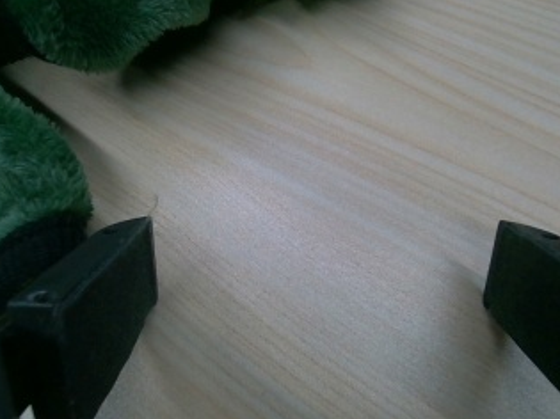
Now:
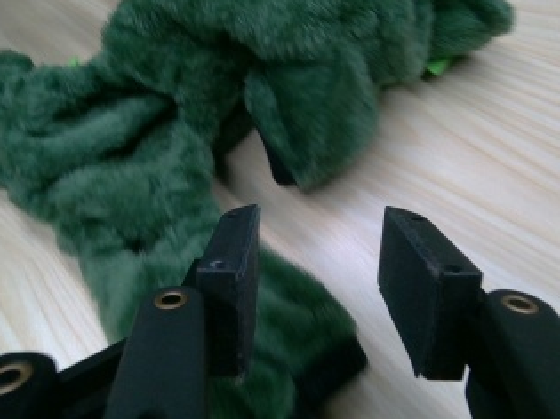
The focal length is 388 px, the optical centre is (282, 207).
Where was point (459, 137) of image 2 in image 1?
[357, 58]
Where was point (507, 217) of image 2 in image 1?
[417, 144]
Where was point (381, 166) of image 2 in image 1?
[265, 95]
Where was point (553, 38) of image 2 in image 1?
out of view
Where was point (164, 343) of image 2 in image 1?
on the gripper
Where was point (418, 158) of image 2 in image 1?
[310, 84]
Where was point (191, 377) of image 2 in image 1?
on the gripper
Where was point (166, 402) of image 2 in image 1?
on the gripper
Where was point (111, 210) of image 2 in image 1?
out of view
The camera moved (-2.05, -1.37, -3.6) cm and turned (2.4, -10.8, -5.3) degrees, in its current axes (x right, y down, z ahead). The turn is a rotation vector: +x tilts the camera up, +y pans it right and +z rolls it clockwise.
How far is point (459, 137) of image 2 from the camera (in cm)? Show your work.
Match in image 1: (357, 58)
Lens distortion: small
Corrected for the turn = (357, 58) rotated by (-2.4, 10.8, 5.3) degrees = (449, 79)
Disparity in y = 79 − 137 = -58 px
Pixels from centre = 79 − 207 = -128 px
Depth = (focal length × move down − pixels from centre × move ahead) ÷ disparity = (388 × (-1.37) − (-128) × (-3.6)) ÷ (-58) = (-531.56 − 460.8) ÷ (-58) = -992.36 ÷ (-58) = 17.1 cm
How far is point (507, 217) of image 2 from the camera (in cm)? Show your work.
Match in image 1: (417, 144)
Lens distortion: small
Corrected for the turn = (417, 144) rotated by (-2.4, 10.8, 5.3) degrees = (510, 173)
Disparity in y = 173 − 217 = -44 px
Pixels from centre = 173 − 207 = -34 px
Depth = (focal length × move down − pixels from centre × move ahead) ÷ disparity = (388 × (-1.37) − (-34) × (-3.6)) ÷ (-44) = (-531.56 − 122.4) ÷ (-44) = -653.96 ÷ (-44) = 14.9 cm
